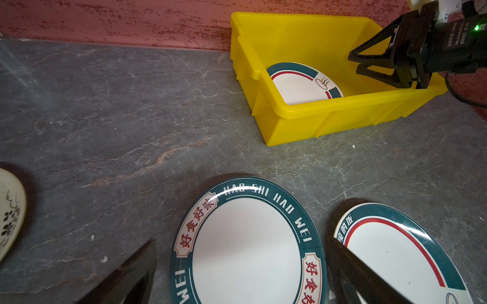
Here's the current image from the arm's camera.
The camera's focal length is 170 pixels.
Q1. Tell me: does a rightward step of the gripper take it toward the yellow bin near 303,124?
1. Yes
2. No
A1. 1

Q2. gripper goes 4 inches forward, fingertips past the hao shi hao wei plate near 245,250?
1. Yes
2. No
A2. 1

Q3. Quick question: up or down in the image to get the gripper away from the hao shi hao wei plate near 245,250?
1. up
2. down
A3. 1

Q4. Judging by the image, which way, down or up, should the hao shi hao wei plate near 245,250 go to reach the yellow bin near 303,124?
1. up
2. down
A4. 1

